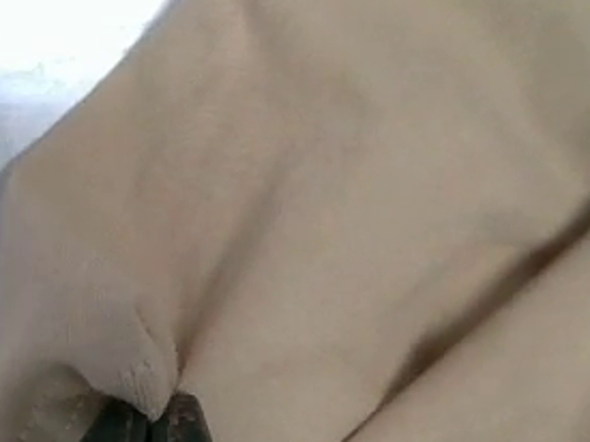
1. If I'm looking through this camera, how far away is the t-shirt @ (x=462, y=159), in inches?
7.4 inches
2. Tell me the distance from the viewpoint to point (x=22, y=284). I need it in inches.
6.2 inches
3. what depth is point (x=228, y=26) at
I need it in inches.
6.9 inches
4. Tell me how far into the scene point (x=22, y=198) sits, measured from the camera. I need it in inches.
6.4 inches
5. How much farther from the viewer is point (x=573, y=179) than point (x=54, y=187), in inches?
1.2 inches
6. How far does the t-shirt @ (x=462, y=159) sit from point (x=22, y=198), in inches?
3.6 inches
7. Compute the depth of point (x=140, y=69) in camera coordinates. I need it in inches.
6.8 inches
8. Could you tell me how far apart point (x=54, y=187) and point (x=228, y=26) really are, in inches?
1.9 inches
